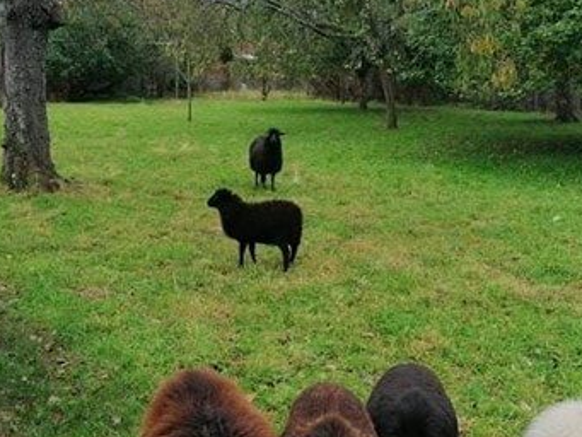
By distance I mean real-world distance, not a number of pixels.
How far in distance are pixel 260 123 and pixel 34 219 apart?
15.1 m

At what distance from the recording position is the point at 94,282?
8039 millimetres

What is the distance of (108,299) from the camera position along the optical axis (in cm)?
752

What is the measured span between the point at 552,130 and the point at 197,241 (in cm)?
1559

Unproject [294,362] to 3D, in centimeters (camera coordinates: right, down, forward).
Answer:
(3, 111, 614)

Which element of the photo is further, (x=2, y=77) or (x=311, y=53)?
(x=311, y=53)

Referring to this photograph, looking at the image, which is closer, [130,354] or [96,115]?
[130,354]

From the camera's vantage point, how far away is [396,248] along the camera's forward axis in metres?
9.73

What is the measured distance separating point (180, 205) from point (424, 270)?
178 inches

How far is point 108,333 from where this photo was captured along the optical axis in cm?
664

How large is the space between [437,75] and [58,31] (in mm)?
20555

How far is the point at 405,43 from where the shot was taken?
68.8 feet

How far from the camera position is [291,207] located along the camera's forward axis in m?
8.49

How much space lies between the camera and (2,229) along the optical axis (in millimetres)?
10075

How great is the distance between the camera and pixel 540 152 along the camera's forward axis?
18.2 metres

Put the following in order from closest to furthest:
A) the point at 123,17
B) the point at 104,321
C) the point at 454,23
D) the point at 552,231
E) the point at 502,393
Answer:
the point at 502,393 < the point at 104,321 < the point at 454,23 < the point at 552,231 < the point at 123,17

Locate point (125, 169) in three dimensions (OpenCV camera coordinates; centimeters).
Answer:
(-311, -91, 1513)

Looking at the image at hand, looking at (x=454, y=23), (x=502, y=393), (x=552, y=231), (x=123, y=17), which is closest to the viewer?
(x=502, y=393)

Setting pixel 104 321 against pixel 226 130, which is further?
pixel 226 130

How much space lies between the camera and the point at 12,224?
1038 cm

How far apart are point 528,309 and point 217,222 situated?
4.70 m

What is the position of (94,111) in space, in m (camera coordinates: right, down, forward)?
(-7.12, -3.86, 29.23)

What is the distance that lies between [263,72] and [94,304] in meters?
25.0
